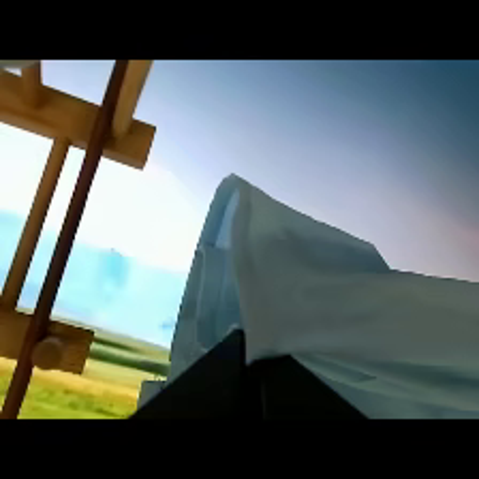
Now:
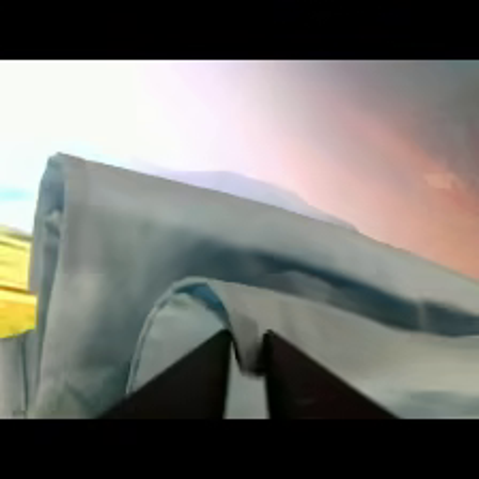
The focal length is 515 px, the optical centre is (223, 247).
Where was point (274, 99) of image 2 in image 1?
[391, 219]
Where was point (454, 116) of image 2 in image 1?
out of view
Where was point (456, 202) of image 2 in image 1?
out of view
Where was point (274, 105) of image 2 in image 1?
[392, 224]
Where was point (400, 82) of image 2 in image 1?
out of view
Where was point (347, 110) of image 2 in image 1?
[473, 220]
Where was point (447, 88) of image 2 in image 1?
out of view
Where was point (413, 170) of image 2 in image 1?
out of view
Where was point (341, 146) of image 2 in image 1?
[470, 255]
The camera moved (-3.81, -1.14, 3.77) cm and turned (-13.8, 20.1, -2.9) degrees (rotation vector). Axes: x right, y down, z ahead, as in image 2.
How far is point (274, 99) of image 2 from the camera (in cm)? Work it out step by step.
In image 1: (391, 219)
Lens distortion: small
Without the rotation = (391, 219) rotated by (13.8, -20.1, 2.9) degrees = (211, 98)
Parallax in x = 211 - 274 = -63 px
Pixels from centre = 211 - 223 = -12 px
Depth = (focal length * move right - pixels from centre * move ahead) / parallax = (515 * (-3.81) - (-12) * 3.77) / (-63) = (-1962.15 - (-45.24)) / (-63) = -1916.91 / (-63) = 30.4 cm
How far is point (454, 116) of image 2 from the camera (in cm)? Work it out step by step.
In image 1: out of view, so can't triangulate
Depth by eye: about 41.5 cm
